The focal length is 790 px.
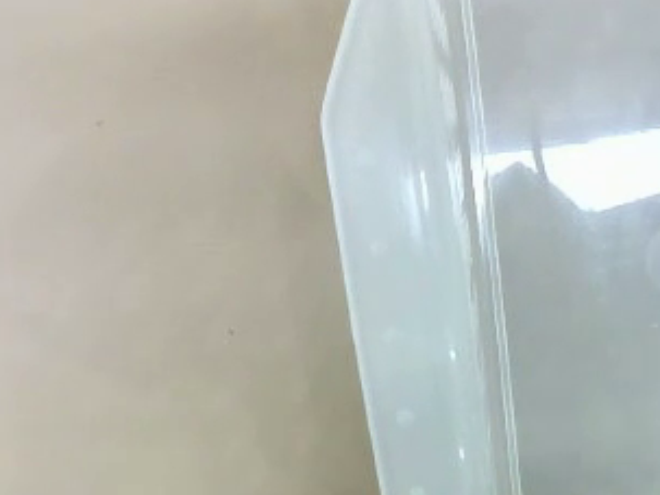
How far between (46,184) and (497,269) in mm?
100

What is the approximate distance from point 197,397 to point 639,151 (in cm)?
11.0

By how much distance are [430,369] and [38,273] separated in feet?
0.387

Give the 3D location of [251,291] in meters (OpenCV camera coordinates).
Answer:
(-0.017, 0.009, 0.168)

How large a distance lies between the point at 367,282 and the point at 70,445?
12.7 centimetres

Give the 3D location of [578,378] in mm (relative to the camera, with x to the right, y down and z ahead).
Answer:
(54, 28, 164)

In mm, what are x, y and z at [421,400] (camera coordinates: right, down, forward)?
(10, 17, 86)

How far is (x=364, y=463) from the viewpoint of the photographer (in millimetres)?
172

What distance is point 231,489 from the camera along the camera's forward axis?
0.582 feet

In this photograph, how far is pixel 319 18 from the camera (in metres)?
0.155

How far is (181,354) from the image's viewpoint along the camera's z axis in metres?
0.172

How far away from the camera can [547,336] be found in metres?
0.163

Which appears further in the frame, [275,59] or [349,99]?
[275,59]

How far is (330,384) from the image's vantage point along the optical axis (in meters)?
0.169

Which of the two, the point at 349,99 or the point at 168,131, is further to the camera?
the point at 168,131

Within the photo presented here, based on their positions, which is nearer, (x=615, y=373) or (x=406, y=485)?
(x=406, y=485)

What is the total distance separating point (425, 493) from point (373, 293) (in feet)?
0.080

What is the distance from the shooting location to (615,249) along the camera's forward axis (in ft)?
0.521

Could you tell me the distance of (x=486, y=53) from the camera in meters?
0.156

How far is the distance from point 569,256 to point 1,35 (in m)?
0.134

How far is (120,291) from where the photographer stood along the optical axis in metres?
0.171
